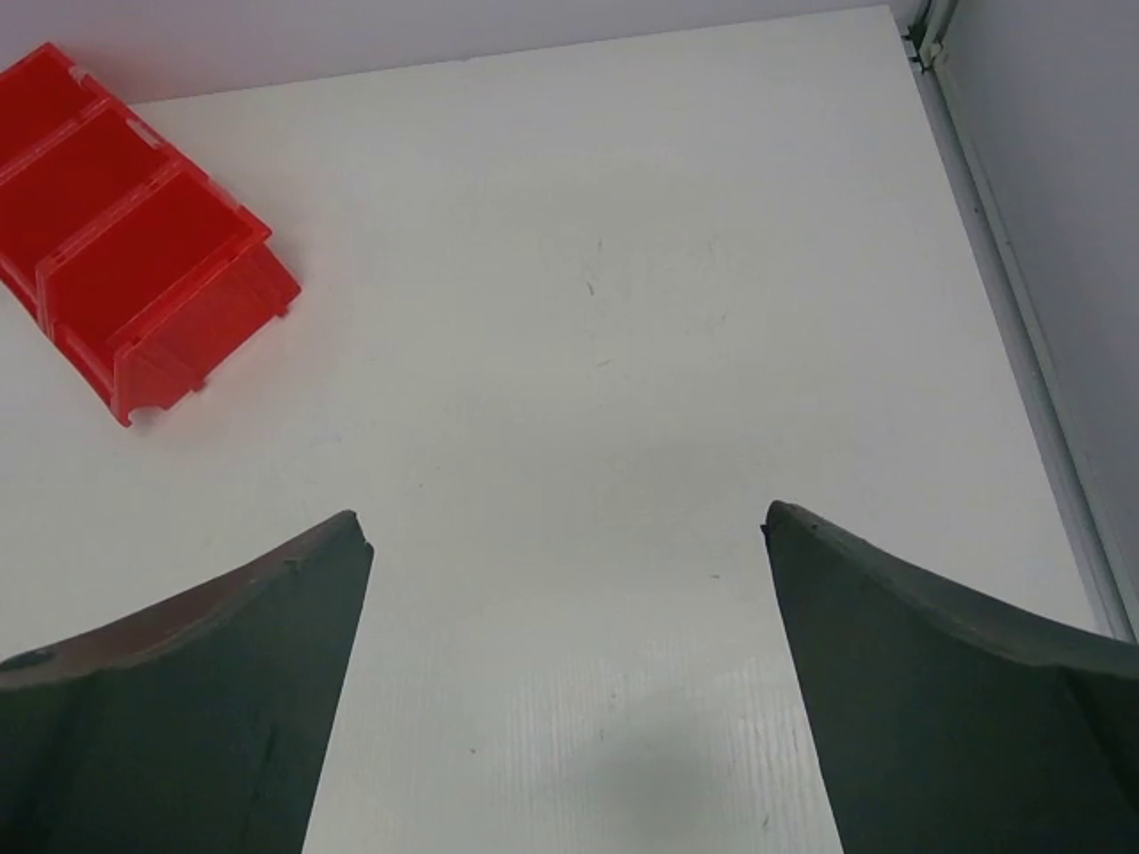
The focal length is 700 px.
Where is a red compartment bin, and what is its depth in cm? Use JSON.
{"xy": [139, 267], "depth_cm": 56.6}
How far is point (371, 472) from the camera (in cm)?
50.5
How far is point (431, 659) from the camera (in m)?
0.45
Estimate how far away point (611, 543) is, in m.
0.46
